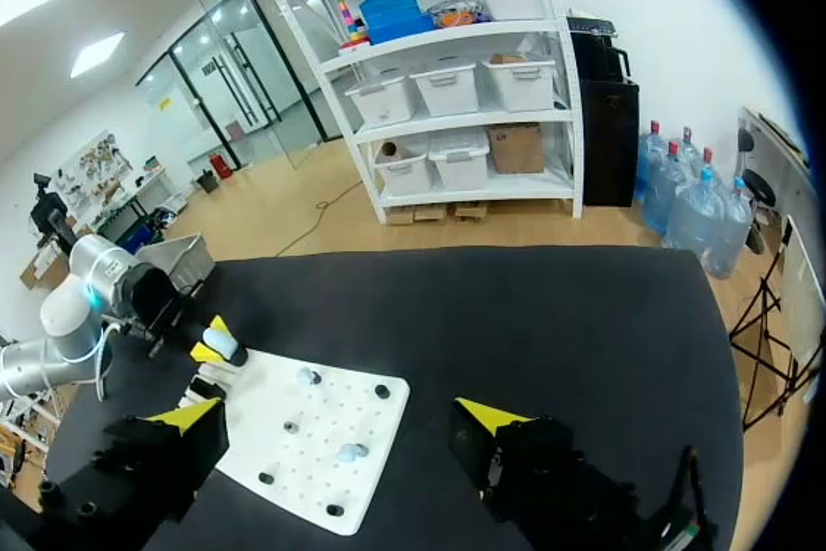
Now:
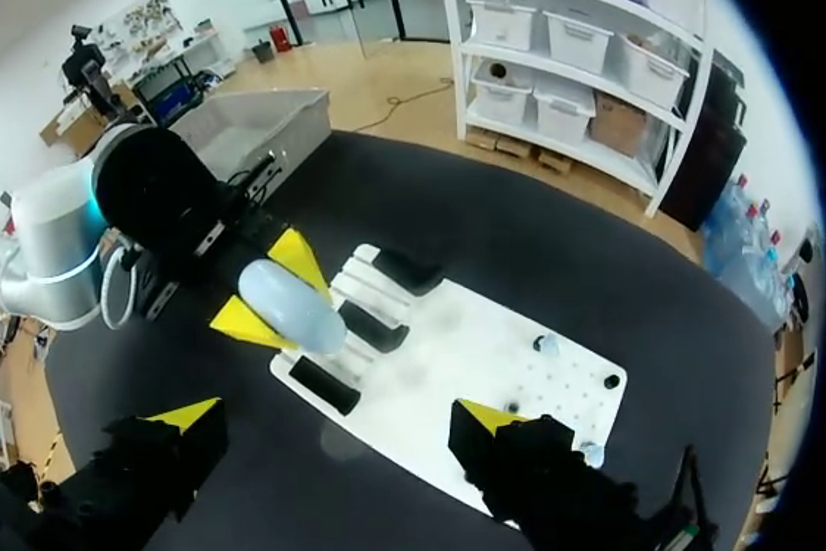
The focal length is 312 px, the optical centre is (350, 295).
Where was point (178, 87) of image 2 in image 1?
[138, 227]
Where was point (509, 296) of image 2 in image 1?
[302, 351]
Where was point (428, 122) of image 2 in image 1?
[354, 217]
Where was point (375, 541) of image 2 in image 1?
[223, 535]
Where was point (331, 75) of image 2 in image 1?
[269, 192]
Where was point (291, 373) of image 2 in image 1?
hidden
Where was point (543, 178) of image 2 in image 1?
[465, 231]
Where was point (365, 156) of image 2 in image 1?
[231, 278]
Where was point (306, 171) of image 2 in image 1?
[197, 299]
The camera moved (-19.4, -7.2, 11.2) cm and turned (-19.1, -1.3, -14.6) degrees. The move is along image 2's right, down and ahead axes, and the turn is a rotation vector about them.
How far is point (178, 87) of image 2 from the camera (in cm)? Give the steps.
In image 1: (138, 227)
Lens distortion: too large to triangulate
Depth by eye ≈ 276.9 cm
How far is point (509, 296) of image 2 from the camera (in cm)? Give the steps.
In image 1: (302, 351)
Lens distortion: too large to triangulate
Depth by eye ≈ 25.9 cm
